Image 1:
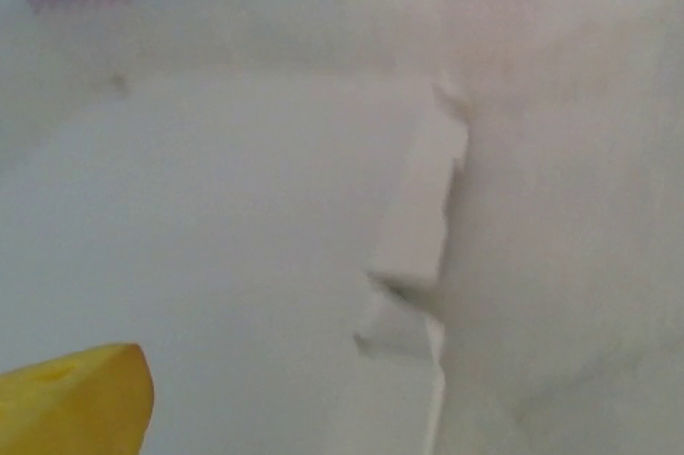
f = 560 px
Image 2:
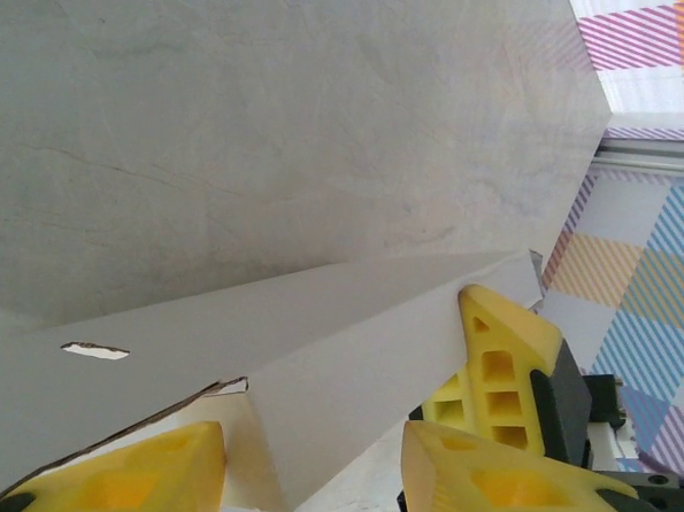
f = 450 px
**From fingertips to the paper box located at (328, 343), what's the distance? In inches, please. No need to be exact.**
1 inch

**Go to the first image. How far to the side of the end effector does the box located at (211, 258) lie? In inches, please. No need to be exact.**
Left: 4 inches

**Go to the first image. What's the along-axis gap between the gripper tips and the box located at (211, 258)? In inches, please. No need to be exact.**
6 inches

